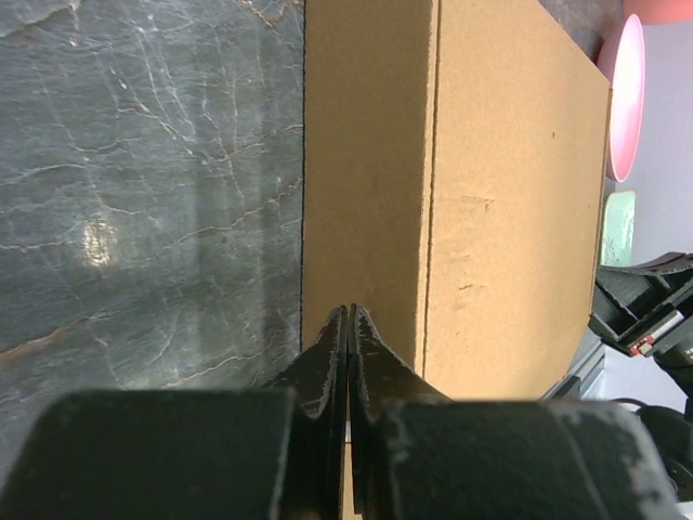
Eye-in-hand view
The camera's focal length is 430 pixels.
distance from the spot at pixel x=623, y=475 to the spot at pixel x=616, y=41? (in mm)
572 millimeters
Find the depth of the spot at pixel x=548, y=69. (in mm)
211 millimeters
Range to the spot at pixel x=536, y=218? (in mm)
220 millimeters
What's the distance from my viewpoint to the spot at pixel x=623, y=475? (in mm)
30 millimeters
